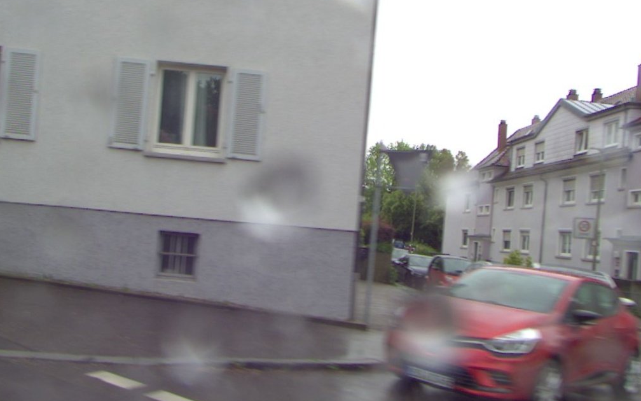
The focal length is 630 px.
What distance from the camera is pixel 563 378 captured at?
6544mm

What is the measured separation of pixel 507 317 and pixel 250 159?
5233mm

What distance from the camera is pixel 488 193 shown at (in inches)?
1818

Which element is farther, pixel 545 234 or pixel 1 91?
pixel 545 234

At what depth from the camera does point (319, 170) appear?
1045 centimetres

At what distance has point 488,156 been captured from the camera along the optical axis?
54.8m

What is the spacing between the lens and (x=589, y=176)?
3290cm

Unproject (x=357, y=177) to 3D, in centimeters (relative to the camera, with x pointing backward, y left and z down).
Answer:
(-1050, -60, -35)

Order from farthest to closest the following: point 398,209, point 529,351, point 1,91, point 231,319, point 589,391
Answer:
point 398,209 → point 1,91 → point 231,319 → point 589,391 → point 529,351

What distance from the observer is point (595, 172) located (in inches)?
1274

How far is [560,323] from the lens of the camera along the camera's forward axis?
21.9 ft

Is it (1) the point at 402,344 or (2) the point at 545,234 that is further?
(2) the point at 545,234

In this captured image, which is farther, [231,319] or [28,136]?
[28,136]

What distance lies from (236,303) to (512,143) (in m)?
37.0

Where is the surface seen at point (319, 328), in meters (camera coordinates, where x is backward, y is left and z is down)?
(-9.83, 0.03, 1.94)

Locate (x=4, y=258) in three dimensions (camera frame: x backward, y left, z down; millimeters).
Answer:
(-9972, 5208, 915)

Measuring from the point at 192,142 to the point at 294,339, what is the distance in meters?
3.57

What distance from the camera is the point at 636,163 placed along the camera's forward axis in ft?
94.5

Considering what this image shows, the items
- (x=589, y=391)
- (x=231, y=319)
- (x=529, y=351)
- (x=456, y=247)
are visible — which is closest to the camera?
(x=529, y=351)

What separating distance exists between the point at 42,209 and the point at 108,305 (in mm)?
2416

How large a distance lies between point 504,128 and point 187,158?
151 ft

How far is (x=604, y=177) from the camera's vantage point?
31692mm

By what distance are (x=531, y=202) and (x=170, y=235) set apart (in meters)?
33.2
